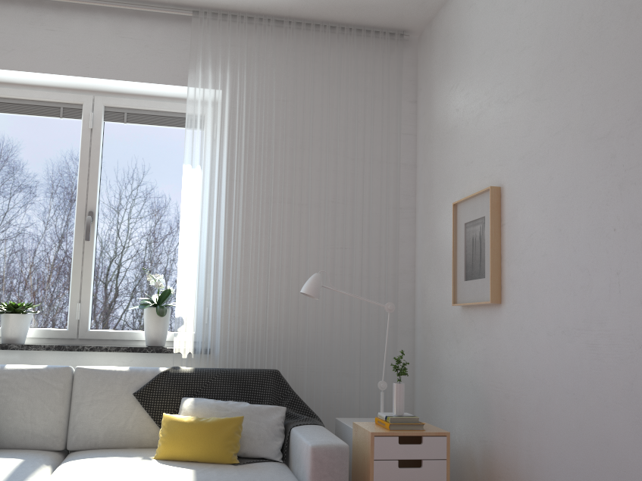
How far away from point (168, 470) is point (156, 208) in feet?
5.78

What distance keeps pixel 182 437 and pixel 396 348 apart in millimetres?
1466

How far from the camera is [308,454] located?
2.72m

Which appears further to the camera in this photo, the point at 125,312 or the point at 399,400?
the point at 125,312

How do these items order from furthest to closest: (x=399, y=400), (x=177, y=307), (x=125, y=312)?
(x=125, y=312)
(x=177, y=307)
(x=399, y=400)

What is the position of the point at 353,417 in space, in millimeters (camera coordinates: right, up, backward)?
(186, -1012, -3823)

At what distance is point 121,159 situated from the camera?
4050mm

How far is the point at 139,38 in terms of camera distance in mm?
3903

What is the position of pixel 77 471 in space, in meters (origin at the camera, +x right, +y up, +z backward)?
(-0.99, -0.94, -2.71)

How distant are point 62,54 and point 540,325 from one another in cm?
295

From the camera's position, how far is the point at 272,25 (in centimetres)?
398

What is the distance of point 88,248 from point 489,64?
2.43 m

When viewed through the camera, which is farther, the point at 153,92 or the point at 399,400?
the point at 153,92

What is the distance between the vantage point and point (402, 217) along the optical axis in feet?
13.4

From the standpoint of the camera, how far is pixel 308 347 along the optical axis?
383cm

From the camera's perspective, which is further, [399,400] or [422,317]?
[422,317]

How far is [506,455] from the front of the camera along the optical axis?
2.84 m

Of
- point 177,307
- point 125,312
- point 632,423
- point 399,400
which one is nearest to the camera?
point 632,423

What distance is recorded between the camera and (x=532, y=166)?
109 inches

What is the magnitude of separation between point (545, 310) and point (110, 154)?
2692 millimetres

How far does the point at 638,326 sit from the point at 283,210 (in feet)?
7.28

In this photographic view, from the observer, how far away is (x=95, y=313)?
3.91m

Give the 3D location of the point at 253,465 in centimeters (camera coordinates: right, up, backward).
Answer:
(-29, -98, -292)
